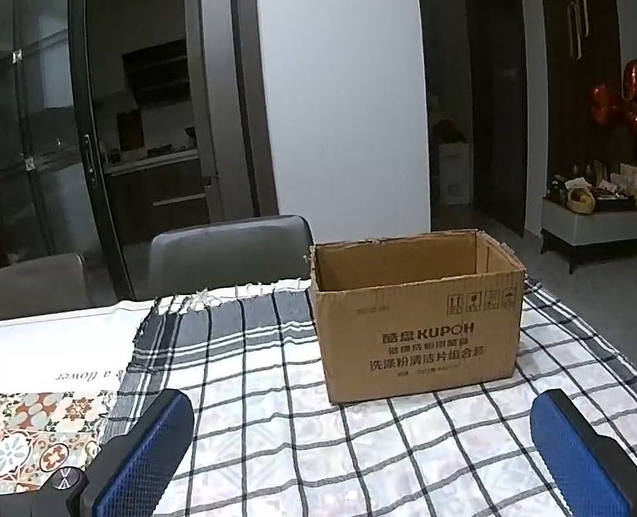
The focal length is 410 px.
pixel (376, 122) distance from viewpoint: 1.457m.
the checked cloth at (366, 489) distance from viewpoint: 0.348m.
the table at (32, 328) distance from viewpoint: 0.752m.
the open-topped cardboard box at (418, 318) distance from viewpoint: 0.422m.
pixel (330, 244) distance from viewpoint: 0.547m.
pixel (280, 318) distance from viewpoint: 0.684m.
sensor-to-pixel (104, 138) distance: 3.520m.
